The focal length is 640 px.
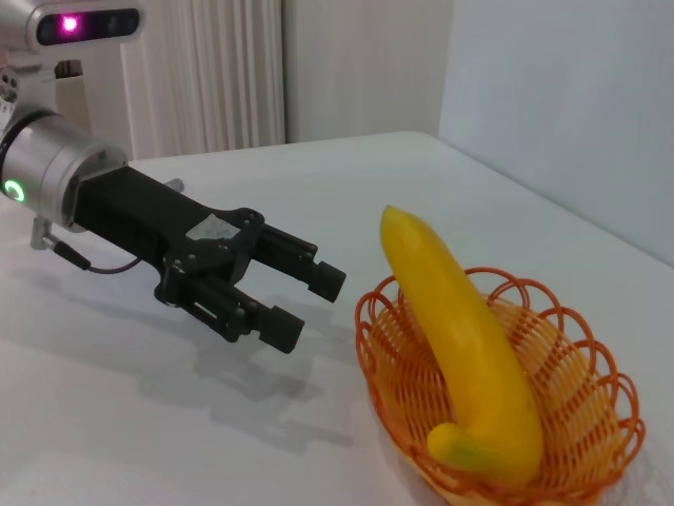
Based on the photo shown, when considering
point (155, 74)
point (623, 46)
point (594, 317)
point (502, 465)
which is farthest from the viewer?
point (155, 74)

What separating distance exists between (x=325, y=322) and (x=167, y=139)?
1.32m

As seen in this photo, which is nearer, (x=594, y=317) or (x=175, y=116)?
(x=594, y=317)

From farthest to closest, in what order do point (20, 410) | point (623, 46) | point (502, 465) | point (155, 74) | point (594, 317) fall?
point (155, 74) > point (623, 46) > point (594, 317) > point (20, 410) > point (502, 465)

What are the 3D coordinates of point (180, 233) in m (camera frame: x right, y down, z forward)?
(-0.086, -0.011, 0.336)

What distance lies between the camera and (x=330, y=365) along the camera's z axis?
38.7 centimetres

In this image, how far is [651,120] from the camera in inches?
20.18

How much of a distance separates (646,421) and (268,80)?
1.48 meters

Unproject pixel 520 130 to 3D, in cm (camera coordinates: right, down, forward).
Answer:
(18.1, -12.7, 65.8)

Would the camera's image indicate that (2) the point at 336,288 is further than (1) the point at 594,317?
No

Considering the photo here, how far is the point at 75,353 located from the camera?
0.39 metres

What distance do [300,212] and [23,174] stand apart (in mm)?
278

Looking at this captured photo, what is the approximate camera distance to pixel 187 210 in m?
0.35

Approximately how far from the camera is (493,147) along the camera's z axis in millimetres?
702

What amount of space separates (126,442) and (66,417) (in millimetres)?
41

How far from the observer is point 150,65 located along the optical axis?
60.74 inches

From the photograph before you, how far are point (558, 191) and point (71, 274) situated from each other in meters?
0.44

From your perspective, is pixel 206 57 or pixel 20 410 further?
pixel 206 57

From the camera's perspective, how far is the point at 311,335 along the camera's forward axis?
1.359ft

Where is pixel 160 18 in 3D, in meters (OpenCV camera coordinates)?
(-0.429, -0.553, 1.508)

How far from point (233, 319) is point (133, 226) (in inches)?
3.36

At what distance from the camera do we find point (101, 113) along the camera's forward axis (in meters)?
1.66

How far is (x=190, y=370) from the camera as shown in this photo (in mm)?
381
